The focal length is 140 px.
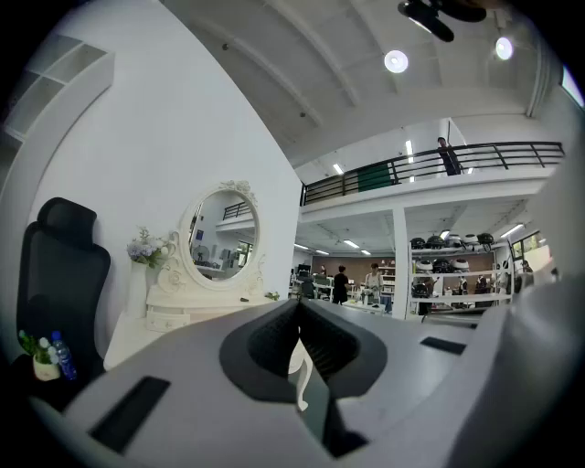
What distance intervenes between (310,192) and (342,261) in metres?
4.379

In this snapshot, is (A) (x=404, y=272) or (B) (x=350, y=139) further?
(B) (x=350, y=139)

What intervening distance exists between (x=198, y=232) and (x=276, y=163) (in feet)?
3.014

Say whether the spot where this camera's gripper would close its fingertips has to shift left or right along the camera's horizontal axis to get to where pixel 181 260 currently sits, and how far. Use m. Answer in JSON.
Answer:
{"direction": "left", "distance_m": 0.581}

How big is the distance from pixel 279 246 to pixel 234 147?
84.8 cm

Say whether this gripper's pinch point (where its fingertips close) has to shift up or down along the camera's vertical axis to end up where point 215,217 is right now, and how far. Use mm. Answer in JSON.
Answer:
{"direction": "up", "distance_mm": 155}

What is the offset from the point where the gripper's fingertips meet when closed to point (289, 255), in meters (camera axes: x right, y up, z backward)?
(-0.063, -0.153, -1.161)

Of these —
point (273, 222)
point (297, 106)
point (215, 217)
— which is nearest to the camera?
point (215, 217)

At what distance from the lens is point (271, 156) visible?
1165 millimetres

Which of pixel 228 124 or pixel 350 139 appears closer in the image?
pixel 228 124

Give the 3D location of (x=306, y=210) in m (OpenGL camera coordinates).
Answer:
(0.323, 0.646, -3.839)

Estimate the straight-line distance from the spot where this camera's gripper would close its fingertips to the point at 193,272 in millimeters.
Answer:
751

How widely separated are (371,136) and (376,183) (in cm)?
187.6

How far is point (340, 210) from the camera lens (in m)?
3.231

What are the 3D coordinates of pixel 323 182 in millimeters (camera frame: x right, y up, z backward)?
(835, 1536, -3938)

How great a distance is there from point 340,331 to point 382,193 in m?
3.162

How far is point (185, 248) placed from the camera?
0.587 m

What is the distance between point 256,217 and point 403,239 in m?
2.531

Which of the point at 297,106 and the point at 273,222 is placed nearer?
the point at 273,222

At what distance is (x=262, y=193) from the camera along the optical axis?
103.9 cm

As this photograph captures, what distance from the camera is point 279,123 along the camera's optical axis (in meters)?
3.902

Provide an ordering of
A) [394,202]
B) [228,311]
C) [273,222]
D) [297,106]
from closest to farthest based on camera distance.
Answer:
[228,311] < [273,222] < [394,202] < [297,106]

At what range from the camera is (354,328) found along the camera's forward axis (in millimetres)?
59

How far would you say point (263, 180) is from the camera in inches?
41.72

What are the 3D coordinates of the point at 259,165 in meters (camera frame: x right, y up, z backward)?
(-0.293, 0.550, -1.032)

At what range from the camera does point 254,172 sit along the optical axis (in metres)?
0.989

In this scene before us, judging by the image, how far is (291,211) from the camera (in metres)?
1.327
